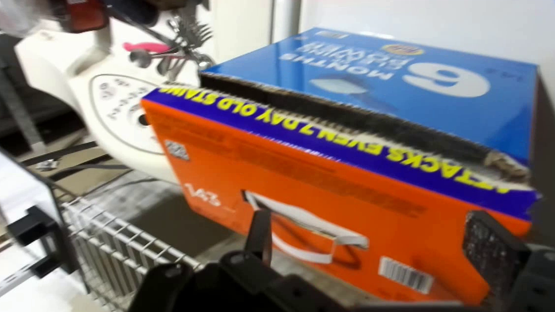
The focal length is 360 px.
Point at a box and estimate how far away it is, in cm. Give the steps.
Location: (354, 131)
Edges: (154, 129), (537, 195)
Apparent size = √((537 - 154)² + (195 - 129)²) = 389 px
True size ≈ 28.7 cm
Distance from the camera = focal length × true size / apparent size = 360 × 28.7 / 389 = 26.6 cm
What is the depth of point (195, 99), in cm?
28.9
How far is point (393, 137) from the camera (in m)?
0.266
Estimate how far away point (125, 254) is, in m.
0.513
